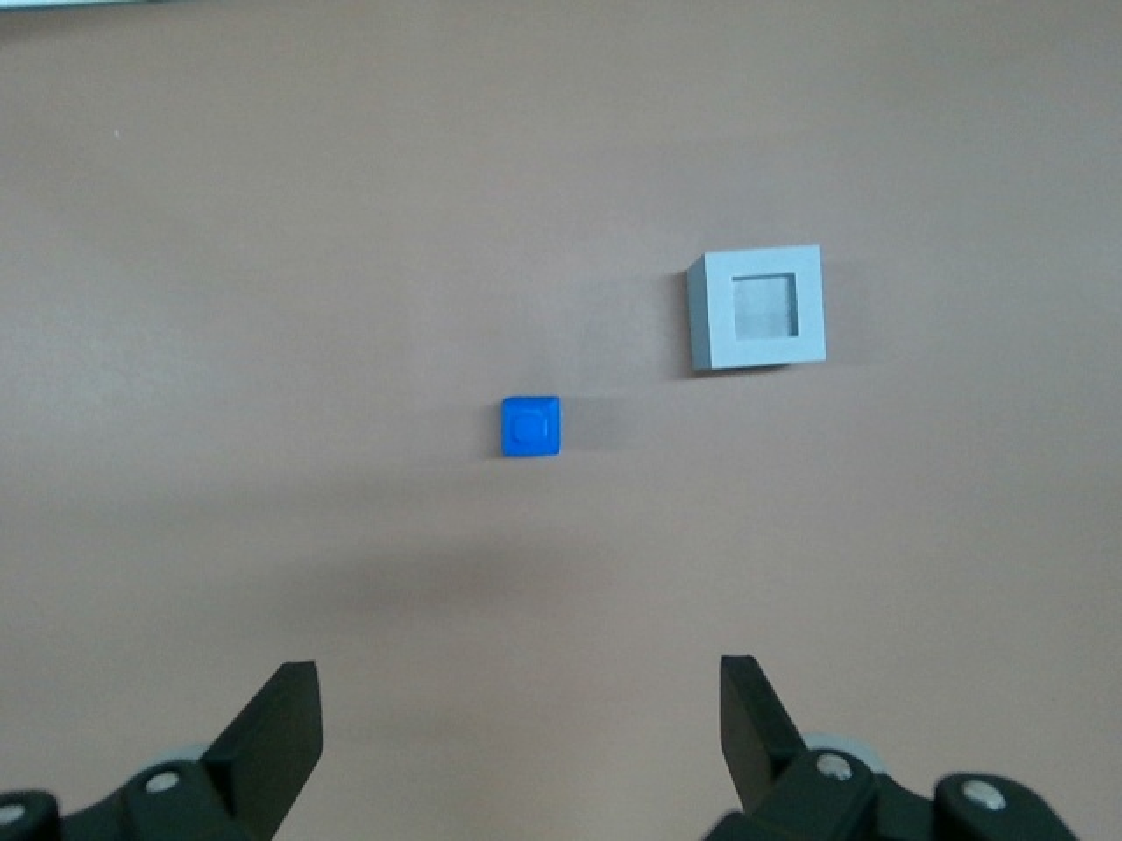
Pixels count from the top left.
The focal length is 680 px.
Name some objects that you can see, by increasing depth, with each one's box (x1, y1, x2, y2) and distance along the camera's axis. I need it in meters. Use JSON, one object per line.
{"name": "blue cube", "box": [501, 396, 561, 457], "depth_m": 0.532}
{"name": "light blue square block", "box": [687, 245, 826, 371], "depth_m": 0.535}

